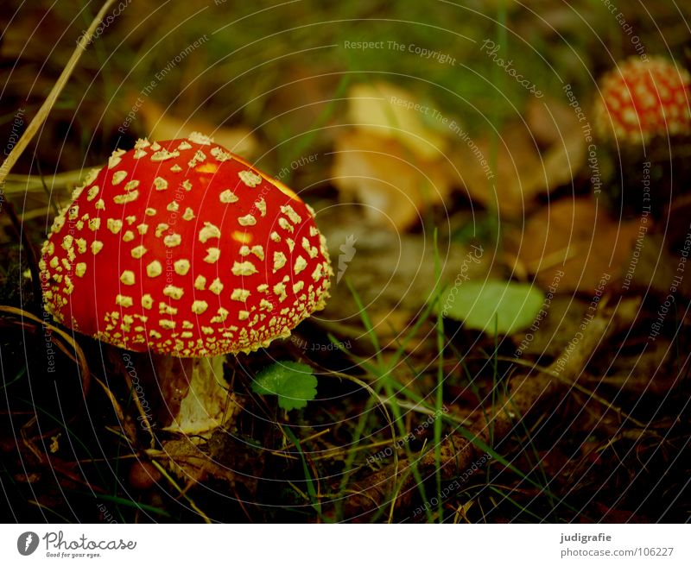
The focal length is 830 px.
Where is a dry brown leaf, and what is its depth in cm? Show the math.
Pixel: (573, 245)
Endpoints: (508, 247), (634, 240)
Size in pixels = sqrt((634 - 508)^2 + (247 - 240)^2) = 126 px
Actual size: about 5.0 cm
Distance = focal length * actual size / size in pixels = 830 * 5.0 / 126 = 32.9 cm
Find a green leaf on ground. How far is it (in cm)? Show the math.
Pixel: (492, 305)
Endpoints: (437, 305), (541, 306)
Size in pixels = sqrt((541 - 437)^2 + (306 - 305)^2) = 104 px
Actual size: about 3.8 cm
Distance = focal length * actual size / size in pixels = 830 * 3.8 / 104 = 30.3 cm
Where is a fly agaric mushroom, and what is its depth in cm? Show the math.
Pixel: (185, 262)
Endpoints: (50, 234), (327, 293)
Size in pixels = sqrt((327 - 50)^2 + (293 - 234)^2) = 283 px
Actual size: about 7.9 cm
Distance = focal length * actual size / size in pixels = 830 * 7.9 / 283 = 23.2 cm
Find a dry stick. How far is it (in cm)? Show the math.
Pixel: (482, 425)
Endpoints: (347, 516), (635, 309)
Size in pixels = sqrt((635 - 347)^2 + (516 - 309)^2) = 355 px
Actual size: about 11.4 cm
Distance = focal length * actual size / size in pixels = 830 * 11.4 / 355 = 26.7 cm
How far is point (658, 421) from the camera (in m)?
0.270
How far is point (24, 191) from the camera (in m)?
0.287
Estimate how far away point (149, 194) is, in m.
0.231
